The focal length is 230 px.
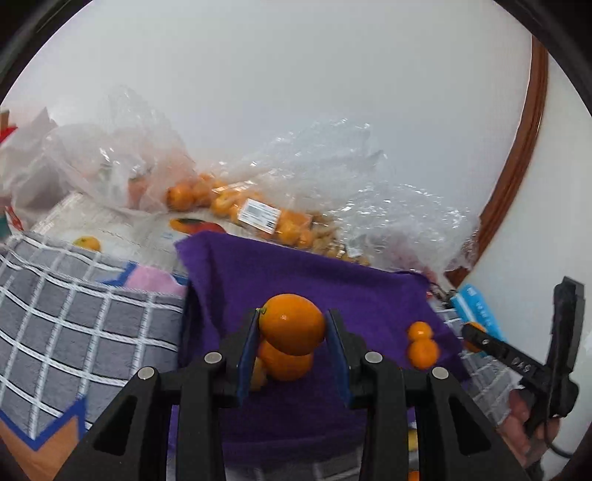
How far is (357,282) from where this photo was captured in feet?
1.02

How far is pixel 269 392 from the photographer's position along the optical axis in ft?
0.50

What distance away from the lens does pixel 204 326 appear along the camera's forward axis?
166 millimetres

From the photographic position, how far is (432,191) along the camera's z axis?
458mm

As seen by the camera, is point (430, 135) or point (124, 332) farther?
point (430, 135)

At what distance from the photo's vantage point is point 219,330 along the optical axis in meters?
0.18

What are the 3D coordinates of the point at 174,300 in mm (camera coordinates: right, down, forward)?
(-107, 39, 184)

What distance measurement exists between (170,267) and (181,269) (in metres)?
0.01

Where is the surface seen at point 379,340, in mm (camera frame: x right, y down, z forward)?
(104, 100, 245)

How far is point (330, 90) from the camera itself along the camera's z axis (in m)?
0.31

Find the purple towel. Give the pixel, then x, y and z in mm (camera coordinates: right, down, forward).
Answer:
(296, 281), at (5, 29, 271)

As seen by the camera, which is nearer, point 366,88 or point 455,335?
point 455,335

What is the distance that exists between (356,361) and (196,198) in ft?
1.07

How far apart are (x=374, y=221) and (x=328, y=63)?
0.29m

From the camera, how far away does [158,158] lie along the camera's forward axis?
0.676 feet

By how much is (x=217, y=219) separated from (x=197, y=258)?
0.15 m

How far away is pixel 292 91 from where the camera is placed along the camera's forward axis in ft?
1.01

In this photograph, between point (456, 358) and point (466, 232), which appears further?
point (466, 232)
